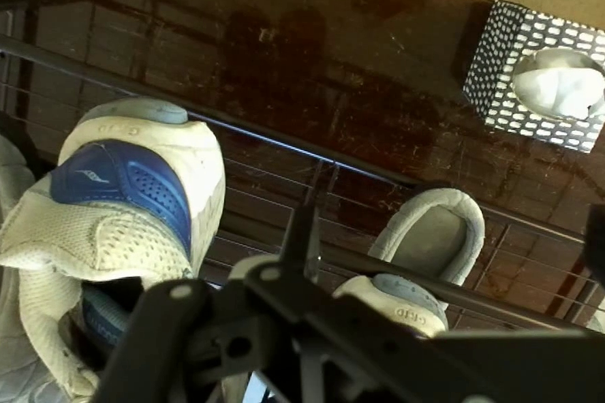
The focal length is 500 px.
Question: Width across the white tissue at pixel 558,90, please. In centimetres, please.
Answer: I'd say 8 cm.

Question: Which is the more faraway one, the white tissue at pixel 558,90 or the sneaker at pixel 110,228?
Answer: Probably the white tissue.

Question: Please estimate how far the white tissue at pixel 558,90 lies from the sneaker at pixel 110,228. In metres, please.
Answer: I get 0.40 m.

